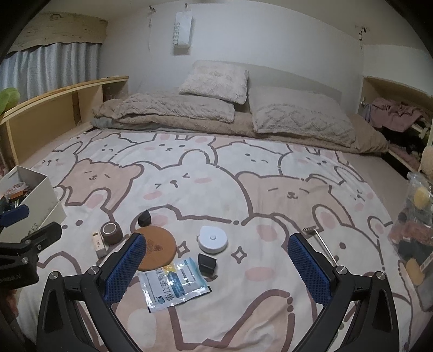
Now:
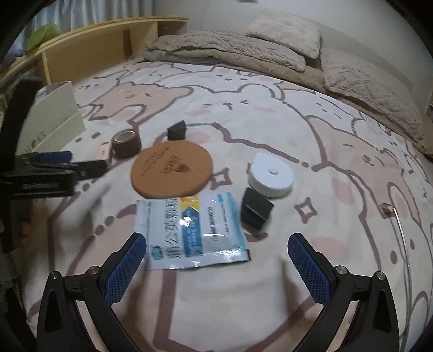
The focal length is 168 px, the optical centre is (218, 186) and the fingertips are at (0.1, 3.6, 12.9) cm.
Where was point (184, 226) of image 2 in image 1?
[171, 282]
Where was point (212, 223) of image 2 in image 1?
[185, 277]
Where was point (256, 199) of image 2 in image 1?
[205, 259]
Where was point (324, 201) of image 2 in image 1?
[251, 245]
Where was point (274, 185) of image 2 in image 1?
[215, 246]
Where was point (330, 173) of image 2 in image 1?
[255, 222]
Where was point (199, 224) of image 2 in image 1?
[178, 279]
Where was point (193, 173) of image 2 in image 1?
[165, 250]
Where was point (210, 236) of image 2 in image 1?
[186, 284]
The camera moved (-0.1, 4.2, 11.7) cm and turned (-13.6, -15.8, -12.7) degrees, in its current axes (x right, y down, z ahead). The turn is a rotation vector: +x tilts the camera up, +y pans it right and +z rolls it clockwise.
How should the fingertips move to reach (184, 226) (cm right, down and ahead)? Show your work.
Same point in image 1: (171, 282)
Lens distortion: too large to triangulate
Estimated depth ≈ 13.5 cm
Right of the camera = (x - centre x) × depth / focal length = (184 - 218) × 13.5 / 168 = -2.7 cm
Down from the camera = (y - centre y) × depth / focal length = (226 - 186) × 13.5 / 168 = 3.2 cm
From the fingertips = (right, down, depth) - fingertips = (-2.7, 3.2, 13.5) - (0.1, 3.6, 12.9) = (-2.8, -0.4, 0.6) cm
Between the fingers? maybe
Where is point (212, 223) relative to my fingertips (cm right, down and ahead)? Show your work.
Same point in image 1: (185, 277)
Lens distortion: too large to triangulate
Estimated depth ≈ 13.7 cm
Right of the camera = (x - centre x) × depth / focal length = (212 - 218) × 13.7 / 168 = -0.5 cm
Down from the camera = (y - centre y) × depth / focal length = (223 - 186) × 13.7 / 168 = 3.0 cm
From the fingertips = (right, down, depth) - fingertips = (-0.5, 3.0, 13.7) - (0.1, 3.6, 12.9) = (-0.6, -0.6, 0.8) cm
Between the fingers? maybe
